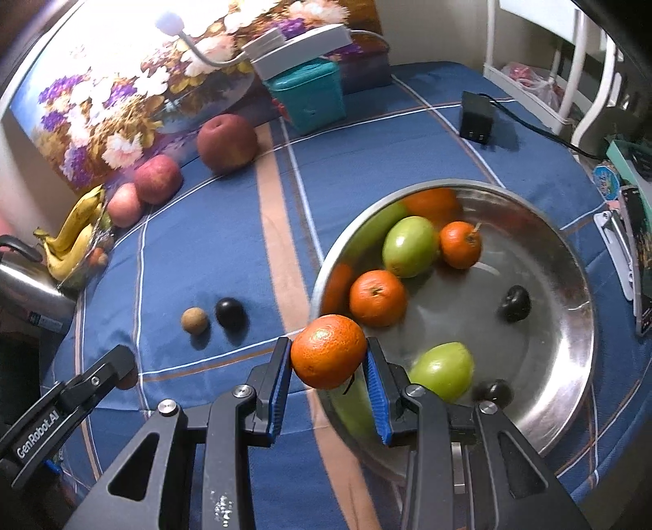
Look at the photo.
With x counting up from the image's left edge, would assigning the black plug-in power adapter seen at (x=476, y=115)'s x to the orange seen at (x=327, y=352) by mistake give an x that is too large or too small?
too large
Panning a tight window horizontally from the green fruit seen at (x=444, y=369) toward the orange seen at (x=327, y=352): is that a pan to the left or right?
left
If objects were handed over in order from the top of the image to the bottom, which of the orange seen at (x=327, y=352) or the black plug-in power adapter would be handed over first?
the black plug-in power adapter
